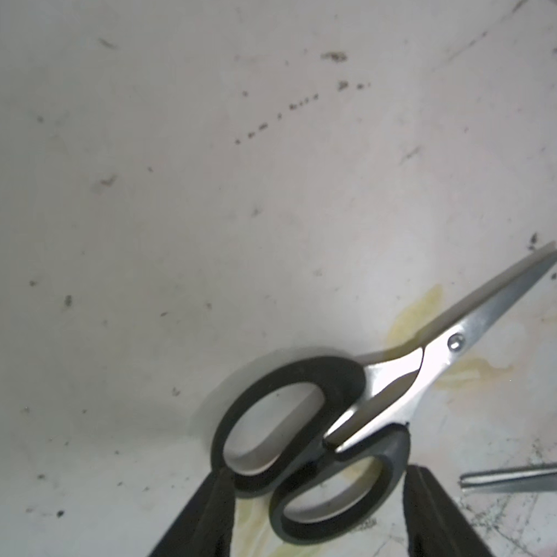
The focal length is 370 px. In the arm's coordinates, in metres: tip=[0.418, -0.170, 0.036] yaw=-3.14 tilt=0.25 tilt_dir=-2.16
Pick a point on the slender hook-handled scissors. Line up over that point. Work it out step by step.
Slender hook-handled scissors: pixel (360, 423)
Where the gripper would land: (311, 447)
Offset right in the picture: about 0.015 m
Offset up in the picture: about 0.004 m
Picture right, in the arm's axes = (cos(yaw), sin(yaw)) = (cos(-3.14), sin(-3.14)) = (-1.000, -0.002)
Picture up, in the arm's axes = (-sin(yaw), cos(yaw)) = (0.002, -1.000)
Move = offset right * picture right + offset up * picture up = 0.015 * (-1.000, -0.002) + 0.004 * (0.002, -1.000) = (-0.015, -0.004) m
New position = tip + move = (0.418, -0.170) + (-0.015, -0.004) = (0.403, -0.174) m
Length of the move = sqrt((-0.015)^2 + (-0.004)^2) = 0.016 m
Already lined up (within 0.02 m)? 0.016 < 0.02, so yes
